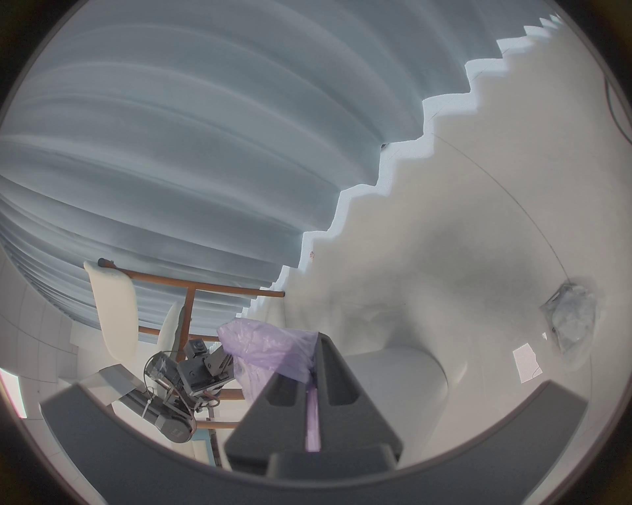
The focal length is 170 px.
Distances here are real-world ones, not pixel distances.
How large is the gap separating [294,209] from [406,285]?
35.4 cm

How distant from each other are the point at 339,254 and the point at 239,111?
0.45 meters

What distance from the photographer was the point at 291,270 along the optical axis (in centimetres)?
75.9

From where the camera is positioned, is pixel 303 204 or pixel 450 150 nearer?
pixel 450 150

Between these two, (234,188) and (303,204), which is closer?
(234,188)

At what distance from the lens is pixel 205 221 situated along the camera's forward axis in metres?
0.48

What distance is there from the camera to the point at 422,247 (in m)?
0.32

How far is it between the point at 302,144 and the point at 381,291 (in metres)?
0.38

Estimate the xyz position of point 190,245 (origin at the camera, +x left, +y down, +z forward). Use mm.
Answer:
(465, -27, 547)

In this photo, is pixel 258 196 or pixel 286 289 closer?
pixel 258 196

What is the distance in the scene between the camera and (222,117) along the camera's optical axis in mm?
284

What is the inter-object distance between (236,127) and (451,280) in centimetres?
55.1

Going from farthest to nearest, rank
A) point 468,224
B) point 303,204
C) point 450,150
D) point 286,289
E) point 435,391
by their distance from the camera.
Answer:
1. point 286,289
2. point 303,204
3. point 450,150
4. point 468,224
5. point 435,391

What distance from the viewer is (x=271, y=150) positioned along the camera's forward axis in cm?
39.8

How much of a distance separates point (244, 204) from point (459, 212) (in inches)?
22.55

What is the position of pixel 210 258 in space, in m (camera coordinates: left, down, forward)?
(0.409, 0.023, 0.602)

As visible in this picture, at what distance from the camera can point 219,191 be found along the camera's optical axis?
37.4 centimetres

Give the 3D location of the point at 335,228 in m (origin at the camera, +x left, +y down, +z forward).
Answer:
(-0.067, -0.082, 0.578)

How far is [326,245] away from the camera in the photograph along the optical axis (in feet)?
1.97

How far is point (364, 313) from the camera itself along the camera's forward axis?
400 mm

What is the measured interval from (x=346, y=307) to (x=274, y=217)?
372 mm

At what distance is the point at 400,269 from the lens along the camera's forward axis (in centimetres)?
35.2

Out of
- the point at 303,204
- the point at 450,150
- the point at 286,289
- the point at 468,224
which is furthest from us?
the point at 286,289
